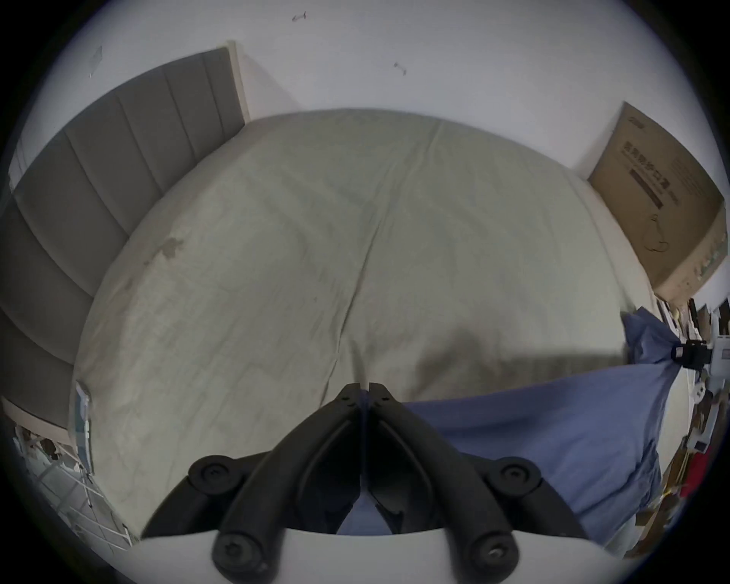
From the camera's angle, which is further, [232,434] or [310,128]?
[310,128]

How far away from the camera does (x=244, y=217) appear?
0.882 ft

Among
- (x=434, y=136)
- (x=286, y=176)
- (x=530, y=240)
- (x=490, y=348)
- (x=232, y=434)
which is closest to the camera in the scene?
(x=232, y=434)

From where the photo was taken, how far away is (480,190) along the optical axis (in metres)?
0.31

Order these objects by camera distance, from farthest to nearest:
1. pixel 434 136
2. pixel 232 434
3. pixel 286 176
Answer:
pixel 434 136, pixel 286 176, pixel 232 434

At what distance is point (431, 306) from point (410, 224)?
113 mm

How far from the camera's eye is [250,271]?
0.22 metres

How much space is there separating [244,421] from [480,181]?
0.49m

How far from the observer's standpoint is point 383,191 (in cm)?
29.5

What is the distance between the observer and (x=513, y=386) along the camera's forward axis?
16.4cm

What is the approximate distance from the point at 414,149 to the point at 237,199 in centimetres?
35.7

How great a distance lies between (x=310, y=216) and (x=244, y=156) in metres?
0.33

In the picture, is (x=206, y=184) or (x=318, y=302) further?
(x=206, y=184)

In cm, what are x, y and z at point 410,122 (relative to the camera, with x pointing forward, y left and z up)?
(49.1, -13.0, 49.3)

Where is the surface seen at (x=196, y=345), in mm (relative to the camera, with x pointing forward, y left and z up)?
(178, 178, -56)

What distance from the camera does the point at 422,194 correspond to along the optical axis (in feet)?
0.97

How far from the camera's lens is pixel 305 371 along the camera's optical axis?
6.82 inches

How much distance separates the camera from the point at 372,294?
210mm

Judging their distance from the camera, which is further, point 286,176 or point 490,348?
point 286,176

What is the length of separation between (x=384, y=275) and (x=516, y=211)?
278 millimetres

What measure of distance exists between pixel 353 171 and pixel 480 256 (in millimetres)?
241

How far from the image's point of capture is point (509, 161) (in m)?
0.41

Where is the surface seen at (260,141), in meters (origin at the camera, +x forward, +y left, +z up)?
(0.431, 0.274, 0.396)
